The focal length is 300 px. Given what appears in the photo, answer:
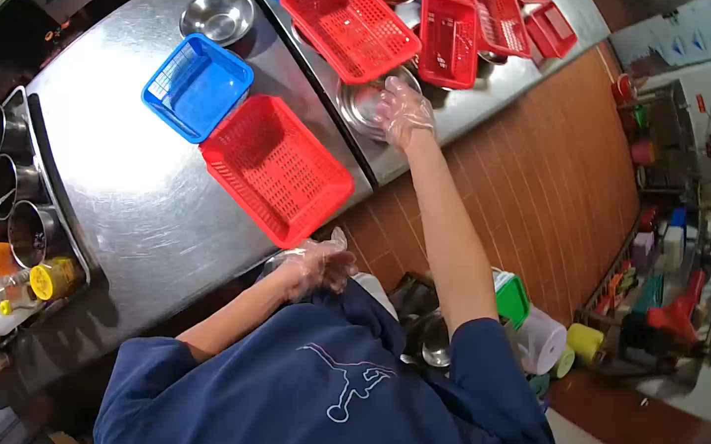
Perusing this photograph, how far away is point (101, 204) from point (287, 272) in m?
0.48

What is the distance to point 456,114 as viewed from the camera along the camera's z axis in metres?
0.72

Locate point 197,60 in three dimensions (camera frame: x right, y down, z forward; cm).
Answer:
(-32.1, -33.2, 49.9)

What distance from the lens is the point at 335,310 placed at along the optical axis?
1.590 ft

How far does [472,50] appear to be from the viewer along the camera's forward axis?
62.5 cm

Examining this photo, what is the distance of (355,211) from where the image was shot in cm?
149.3

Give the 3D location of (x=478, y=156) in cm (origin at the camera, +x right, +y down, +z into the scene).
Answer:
(78.2, -39.9, 177.4)

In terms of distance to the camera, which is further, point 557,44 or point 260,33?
point 557,44

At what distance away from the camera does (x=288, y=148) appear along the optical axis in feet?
2.01

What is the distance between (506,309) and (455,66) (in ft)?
3.62

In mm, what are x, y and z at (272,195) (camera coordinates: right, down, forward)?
(-171, -54, 611)

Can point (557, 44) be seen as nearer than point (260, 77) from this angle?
No

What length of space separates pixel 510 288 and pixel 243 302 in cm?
135.6

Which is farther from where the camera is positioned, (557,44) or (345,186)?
(557,44)

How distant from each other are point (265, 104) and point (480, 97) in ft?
1.85

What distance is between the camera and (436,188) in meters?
0.41

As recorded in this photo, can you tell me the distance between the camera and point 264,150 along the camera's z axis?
1.951ft

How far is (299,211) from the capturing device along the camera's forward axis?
627mm

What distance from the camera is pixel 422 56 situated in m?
0.59

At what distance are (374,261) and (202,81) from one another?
1213 mm

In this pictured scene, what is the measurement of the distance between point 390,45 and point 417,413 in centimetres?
65.4
